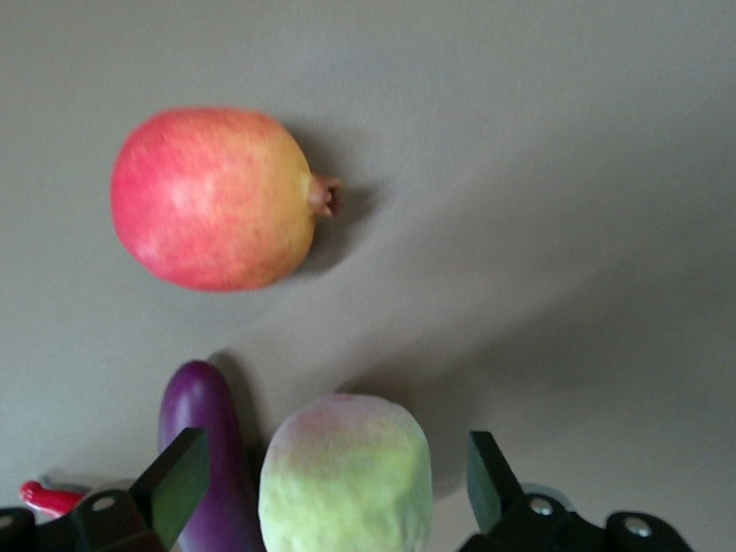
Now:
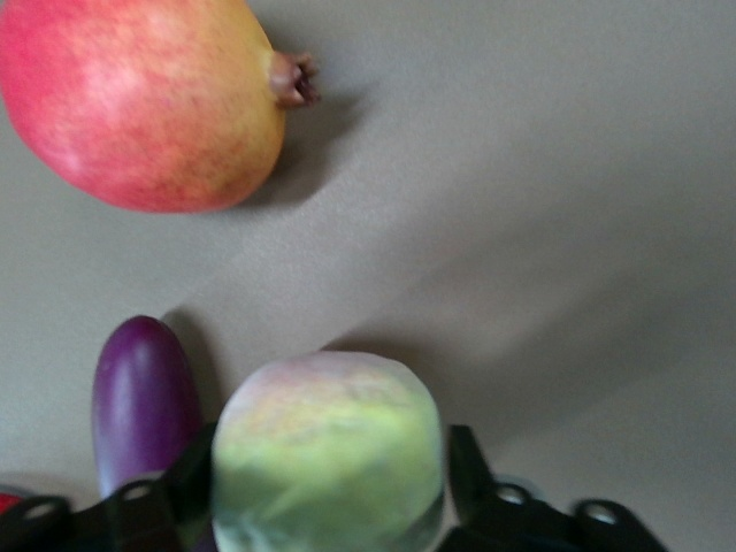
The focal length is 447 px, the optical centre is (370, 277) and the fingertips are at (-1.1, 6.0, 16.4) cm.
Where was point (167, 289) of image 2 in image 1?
[215, 335]
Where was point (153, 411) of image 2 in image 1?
[207, 437]
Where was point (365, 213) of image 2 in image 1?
[375, 281]
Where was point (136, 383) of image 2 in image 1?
[193, 415]
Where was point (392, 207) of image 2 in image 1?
[397, 277]
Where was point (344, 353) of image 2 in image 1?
[357, 398]
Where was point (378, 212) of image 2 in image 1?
[386, 281]
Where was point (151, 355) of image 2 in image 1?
[204, 393]
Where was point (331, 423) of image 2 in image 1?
[351, 462]
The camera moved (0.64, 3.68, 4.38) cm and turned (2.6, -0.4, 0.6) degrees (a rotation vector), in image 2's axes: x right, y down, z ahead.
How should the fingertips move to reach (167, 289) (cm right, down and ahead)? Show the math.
Same point in image 1: (215, 335)
Lens distortion: small
With the camera's turn undone = (215, 335) rotated by (-2.6, 0.4, -0.6) degrees = (218, 357)
Parallax in y = 357 − 289 = 68 px
Pixels from centre = 357 − 277 = 80 px
Depth = (focal length × move down − pixels from centre × move ahead) ÷ parallax = (447 × 3.68 − 80 × 4.38) ÷ 68 = (1644.96 − 350.4) ÷ 68 = 1294.56 ÷ 68 = 19.0 cm
Right of the camera = (x − centre x) × depth ÷ focal length = (167 − 370) × 19.0 ÷ 447 = -8.6 cm
Down from the camera = (y − centre y) × depth ÷ focal length = (289 − 277) × 19.0 ÷ 447 = 0.5 cm
Offset = (right, down, depth) − fingertips = (-8.6, 0.5, 19.0) − (-1.1, 6.0, 16.4) = (-7.5, -5.5, 2.6) cm
Between the fingers? no
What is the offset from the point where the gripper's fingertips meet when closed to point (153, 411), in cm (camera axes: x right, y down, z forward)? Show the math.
Same point in image 1: (207, 437)
Lens distortion: small
With the camera's turn undone = (207, 437) rotated by (-2.6, 0.4, -0.6) degrees = (210, 462)
Parallax in x = 210 − 153 = 57 px
Pixels from centre = 210 − 370 = -160 px
Depth = (focal length × move right − pixels from centre × move ahead) ÷ parallax = (447 × 0.64 − (-160) × 4.38) ÷ 57 = (286.08 − (-700.8)) ÷ 57 = 986.88 ÷ 57 = 17.3 cm
Right of the camera = (x − centre x) × depth ÷ focal length = (153 − 370) × 17.3 ÷ 447 = -8.4 cm
Down from the camera = (y − centre y) × depth ÷ focal length = (411 − 277) × 17.3 ÷ 447 = 5.2 cm
Offset = (right, down, depth) − fingertips = (-8.4, 5.2, 17.3) − (-1.1, 6.0, 16.4) = (-7.3, -0.8, 0.9) cm
Between the fingers? no
